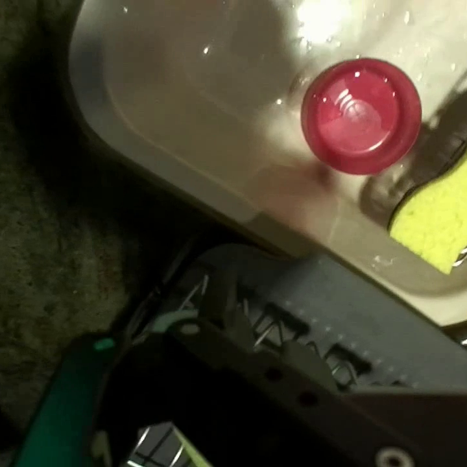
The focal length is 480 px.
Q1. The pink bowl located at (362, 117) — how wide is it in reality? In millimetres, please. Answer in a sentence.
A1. The real-world width of the pink bowl located at (362, 117) is close to 130 millimetres.

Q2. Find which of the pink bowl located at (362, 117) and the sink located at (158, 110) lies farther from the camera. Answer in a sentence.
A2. Out of the pink bowl located at (362, 117) and the sink located at (158, 110), the one further from the camera is the pink bowl.

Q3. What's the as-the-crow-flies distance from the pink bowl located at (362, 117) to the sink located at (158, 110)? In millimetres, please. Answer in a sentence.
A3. The pink bowl located at (362, 117) and the sink located at (158, 110) are 236 millimetres apart.

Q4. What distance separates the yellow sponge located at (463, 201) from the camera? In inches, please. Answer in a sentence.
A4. Relative to the camera, the yellow sponge located at (463, 201) sits at a depth of 16 inches.

